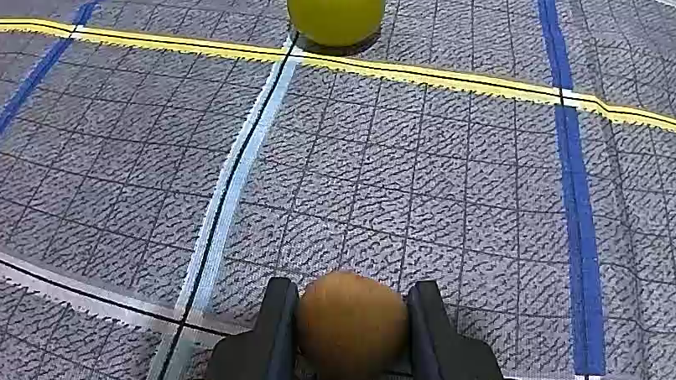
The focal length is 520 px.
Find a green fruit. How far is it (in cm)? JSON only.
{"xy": [335, 0], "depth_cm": 17.6}
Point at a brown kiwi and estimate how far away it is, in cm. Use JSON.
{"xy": [352, 327], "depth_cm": 10.6}
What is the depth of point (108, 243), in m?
0.139
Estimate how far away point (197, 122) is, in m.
0.170
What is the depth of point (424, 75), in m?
0.187
